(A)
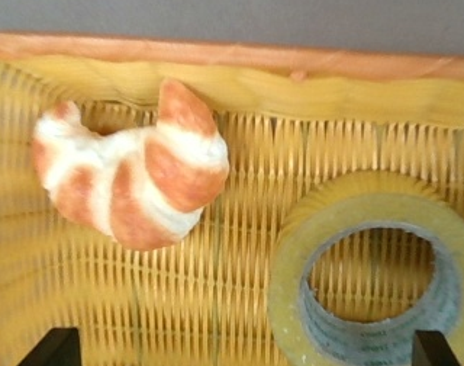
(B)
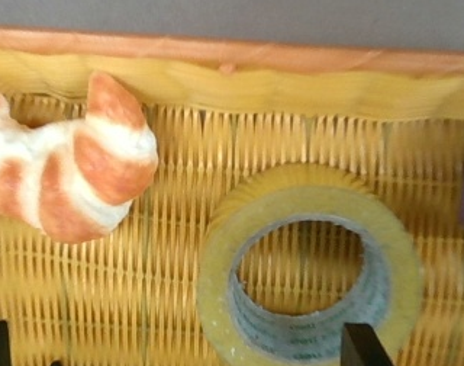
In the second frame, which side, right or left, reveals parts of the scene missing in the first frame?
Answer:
right
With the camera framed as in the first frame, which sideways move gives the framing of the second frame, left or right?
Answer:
right
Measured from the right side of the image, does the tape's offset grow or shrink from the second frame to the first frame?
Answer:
shrink
